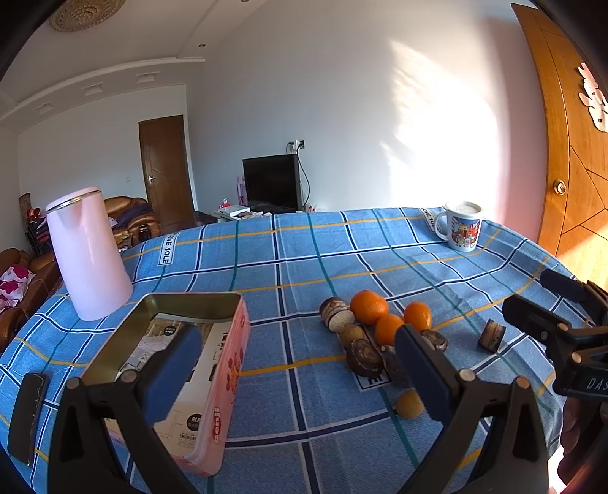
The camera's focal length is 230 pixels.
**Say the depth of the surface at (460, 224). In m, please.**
About 0.401 m from the camera.

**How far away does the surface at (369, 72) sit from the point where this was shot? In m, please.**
I'd say 1.010 m.

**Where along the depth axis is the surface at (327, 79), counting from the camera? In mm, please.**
The surface at (327, 79) sits about 1241 mm away.

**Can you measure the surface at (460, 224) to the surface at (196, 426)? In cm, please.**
Around 54.7 cm, point to point.

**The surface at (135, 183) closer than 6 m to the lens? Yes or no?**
Yes.

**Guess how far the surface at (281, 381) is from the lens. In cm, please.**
The depth is 20.0 cm.

